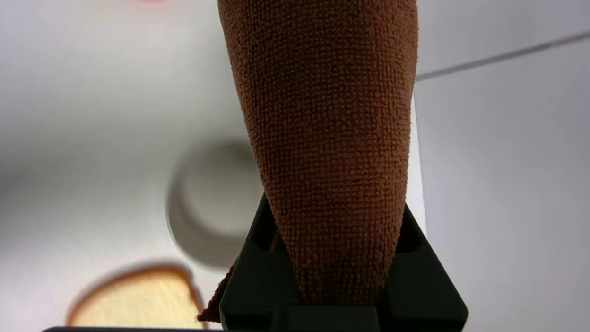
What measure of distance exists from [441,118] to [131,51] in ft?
1.246

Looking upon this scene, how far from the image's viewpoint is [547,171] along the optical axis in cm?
34.2

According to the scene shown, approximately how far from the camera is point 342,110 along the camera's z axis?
2.69 inches

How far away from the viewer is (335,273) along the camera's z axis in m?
0.070

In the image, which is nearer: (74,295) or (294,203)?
(294,203)

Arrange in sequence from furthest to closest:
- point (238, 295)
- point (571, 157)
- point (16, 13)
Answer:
point (571, 157), point (16, 13), point (238, 295)

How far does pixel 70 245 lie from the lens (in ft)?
0.842

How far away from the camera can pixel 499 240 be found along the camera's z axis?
1.295ft

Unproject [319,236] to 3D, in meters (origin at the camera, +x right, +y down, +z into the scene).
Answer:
(0.006, 0.016, 0.070)

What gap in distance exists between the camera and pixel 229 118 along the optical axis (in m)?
0.324

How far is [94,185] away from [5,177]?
0.057 m

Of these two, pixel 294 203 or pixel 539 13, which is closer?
pixel 294 203

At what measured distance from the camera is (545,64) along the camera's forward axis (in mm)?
327

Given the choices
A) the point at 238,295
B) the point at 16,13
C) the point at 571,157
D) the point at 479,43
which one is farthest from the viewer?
the point at 479,43

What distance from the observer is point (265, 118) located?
73 mm

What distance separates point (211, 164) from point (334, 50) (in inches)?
10.48

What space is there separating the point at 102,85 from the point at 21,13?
69mm

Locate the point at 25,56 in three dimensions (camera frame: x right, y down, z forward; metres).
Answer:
(-0.207, -0.084, 0.238)

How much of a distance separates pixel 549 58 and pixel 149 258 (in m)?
0.456

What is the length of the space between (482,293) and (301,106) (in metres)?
0.486

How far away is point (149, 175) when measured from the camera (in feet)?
0.939

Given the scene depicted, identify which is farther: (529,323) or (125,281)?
(529,323)

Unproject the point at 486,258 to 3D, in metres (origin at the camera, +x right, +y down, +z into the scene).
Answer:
(0.262, 0.127, 0.414)
